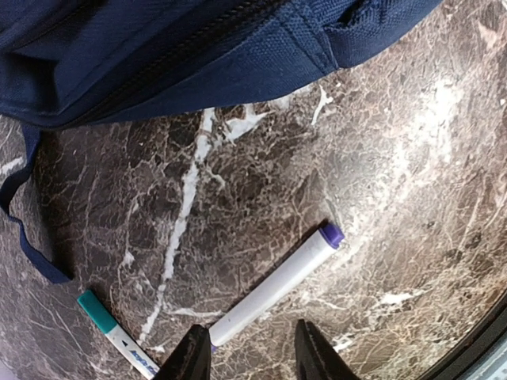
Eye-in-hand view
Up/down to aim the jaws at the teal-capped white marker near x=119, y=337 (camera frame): down
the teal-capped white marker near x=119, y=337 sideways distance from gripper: 9 centimetres left
